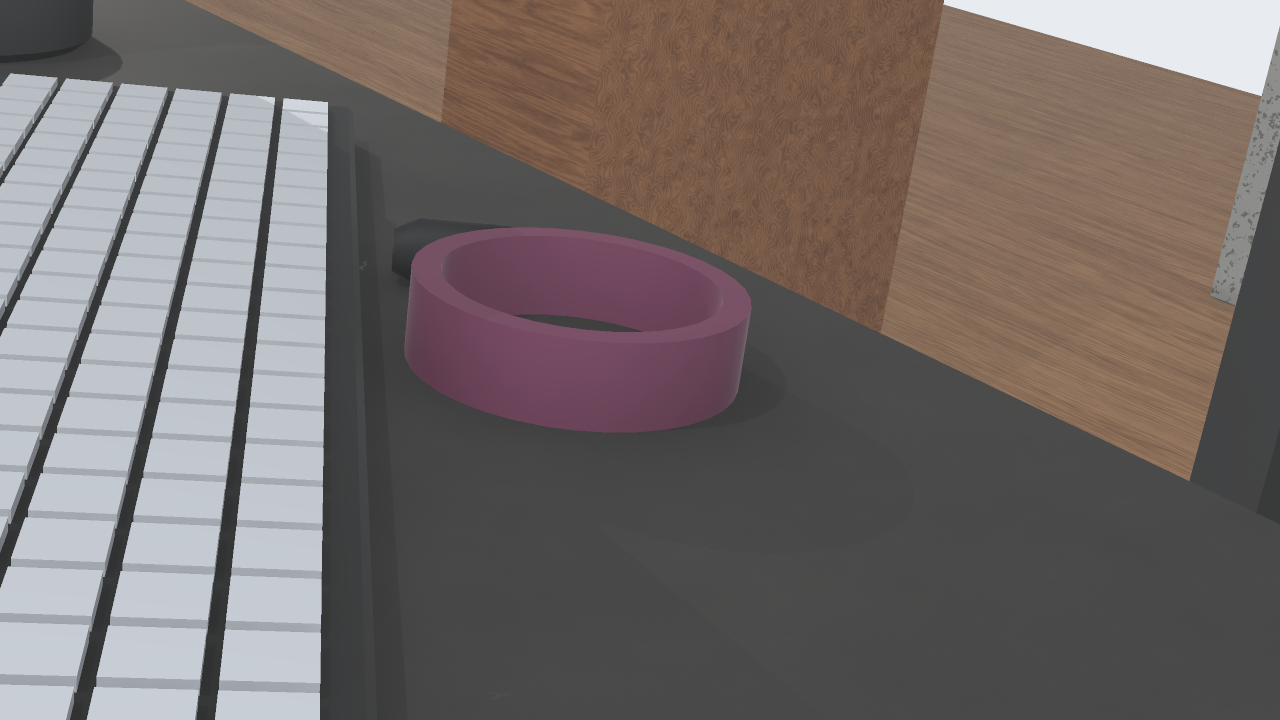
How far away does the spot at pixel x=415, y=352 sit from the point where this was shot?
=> 0.462 m
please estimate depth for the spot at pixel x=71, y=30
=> 0.733 m
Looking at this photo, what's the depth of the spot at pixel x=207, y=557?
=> 0.323 m
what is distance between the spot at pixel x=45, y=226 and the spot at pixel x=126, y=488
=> 0.164 m
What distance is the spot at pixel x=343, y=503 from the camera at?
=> 0.357 m
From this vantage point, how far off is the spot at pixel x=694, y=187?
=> 1.841 m
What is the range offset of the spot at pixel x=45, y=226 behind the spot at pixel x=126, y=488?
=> 0.139 m
